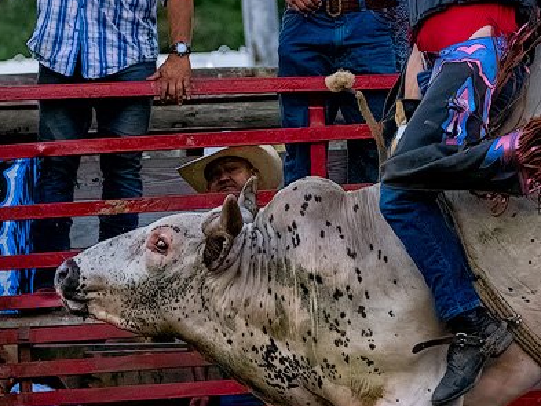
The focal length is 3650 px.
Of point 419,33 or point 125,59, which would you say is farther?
point 125,59

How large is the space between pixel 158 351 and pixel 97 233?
10.2 ft

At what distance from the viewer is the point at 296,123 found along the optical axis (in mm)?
15219

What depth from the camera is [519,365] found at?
40.4 feet

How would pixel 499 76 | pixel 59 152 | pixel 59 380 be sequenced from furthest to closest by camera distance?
pixel 59 380 → pixel 59 152 → pixel 499 76

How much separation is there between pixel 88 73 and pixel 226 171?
33.5 inches

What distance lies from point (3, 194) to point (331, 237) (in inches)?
170

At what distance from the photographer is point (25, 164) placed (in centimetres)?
1588

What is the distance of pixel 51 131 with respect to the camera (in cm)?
1506

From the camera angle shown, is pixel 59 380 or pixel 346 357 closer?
pixel 346 357

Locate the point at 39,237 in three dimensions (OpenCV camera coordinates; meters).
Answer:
(-0.98, 0.15, 15.52)

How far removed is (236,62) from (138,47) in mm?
18244

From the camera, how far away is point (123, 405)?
16.6 m

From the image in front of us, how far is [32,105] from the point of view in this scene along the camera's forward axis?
18.4 m

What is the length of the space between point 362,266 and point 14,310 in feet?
8.55

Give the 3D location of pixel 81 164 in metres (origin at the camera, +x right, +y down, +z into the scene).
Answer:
(-0.95, -0.19, 18.48)

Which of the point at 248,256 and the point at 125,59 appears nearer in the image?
the point at 248,256

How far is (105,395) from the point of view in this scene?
14.5 meters

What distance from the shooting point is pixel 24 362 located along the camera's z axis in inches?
575

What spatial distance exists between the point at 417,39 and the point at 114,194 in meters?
2.70

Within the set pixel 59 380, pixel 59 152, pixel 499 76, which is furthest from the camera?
pixel 59 380

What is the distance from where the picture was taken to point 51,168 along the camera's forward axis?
49.8 ft

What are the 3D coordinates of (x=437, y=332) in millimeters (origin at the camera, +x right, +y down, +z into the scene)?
(555, 431, 12165)
